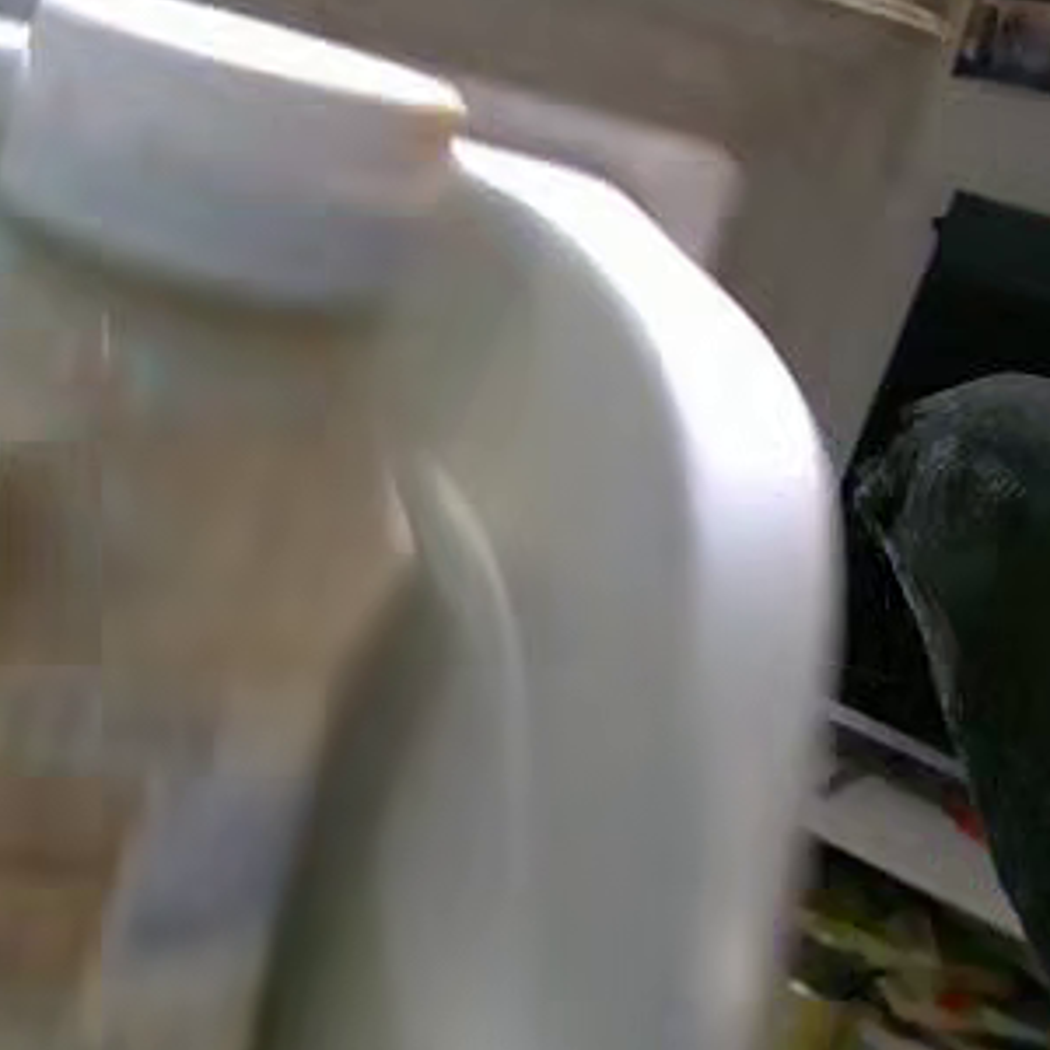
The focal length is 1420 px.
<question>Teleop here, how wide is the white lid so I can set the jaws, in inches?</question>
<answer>0.8 inches.</answer>
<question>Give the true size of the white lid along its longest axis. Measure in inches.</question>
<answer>1.3 inches.</answer>
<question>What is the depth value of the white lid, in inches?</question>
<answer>4.2 inches.</answer>
